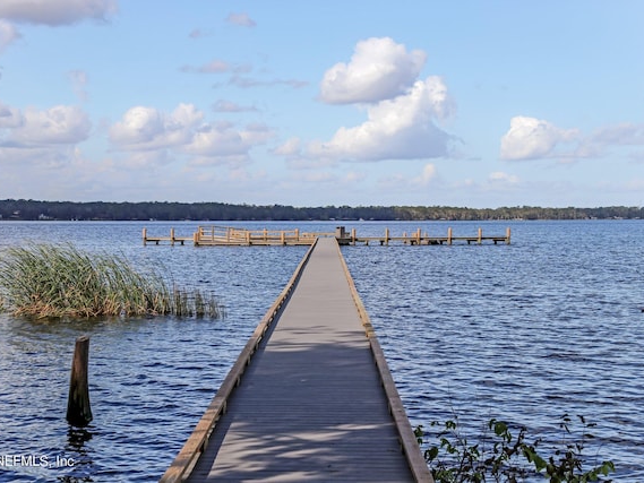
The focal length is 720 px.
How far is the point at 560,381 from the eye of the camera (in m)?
15.3

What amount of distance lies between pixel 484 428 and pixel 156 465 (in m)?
5.26

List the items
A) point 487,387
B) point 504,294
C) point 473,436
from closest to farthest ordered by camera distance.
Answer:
point 473,436 < point 487,387 < point 504,294

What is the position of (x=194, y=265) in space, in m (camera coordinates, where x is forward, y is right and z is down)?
(46.79, -8.31, 1.55)

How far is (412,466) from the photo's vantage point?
7065 mm

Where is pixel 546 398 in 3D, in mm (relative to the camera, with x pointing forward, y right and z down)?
(13964, 4314, 3031)

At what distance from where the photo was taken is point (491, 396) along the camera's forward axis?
1399 centimetres

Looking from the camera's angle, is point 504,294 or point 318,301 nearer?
point 318,301

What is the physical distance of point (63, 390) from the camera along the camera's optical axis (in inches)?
563

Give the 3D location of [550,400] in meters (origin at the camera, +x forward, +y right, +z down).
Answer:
(13.79, 4.35, 3.04)

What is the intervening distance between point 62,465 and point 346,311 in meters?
9.43

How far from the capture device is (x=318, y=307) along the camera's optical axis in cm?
1958

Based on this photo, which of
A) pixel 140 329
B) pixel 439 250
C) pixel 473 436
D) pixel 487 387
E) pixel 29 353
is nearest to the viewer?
pixel 473 436

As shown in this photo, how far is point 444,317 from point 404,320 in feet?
5.95

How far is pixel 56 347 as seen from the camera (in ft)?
59.3

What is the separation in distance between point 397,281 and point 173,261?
18.6 m

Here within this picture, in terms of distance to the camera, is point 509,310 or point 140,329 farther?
point 509,310

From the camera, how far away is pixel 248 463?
7415 millimetres

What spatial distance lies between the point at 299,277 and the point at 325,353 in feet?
49.4

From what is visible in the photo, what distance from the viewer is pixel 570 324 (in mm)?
23671

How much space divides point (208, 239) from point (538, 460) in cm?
6120

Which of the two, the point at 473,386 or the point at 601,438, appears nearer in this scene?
the point at 601,438

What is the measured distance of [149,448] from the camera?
35.8 feet
